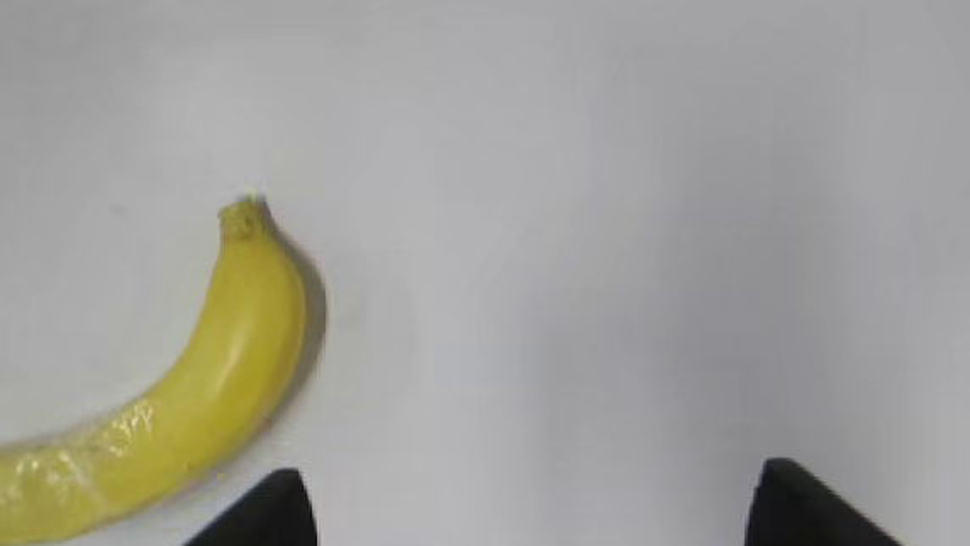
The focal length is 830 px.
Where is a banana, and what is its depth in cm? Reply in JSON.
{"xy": [85, 477], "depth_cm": 26.1}
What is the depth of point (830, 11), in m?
0.285
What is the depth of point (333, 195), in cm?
27.9
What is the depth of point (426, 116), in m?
0.277
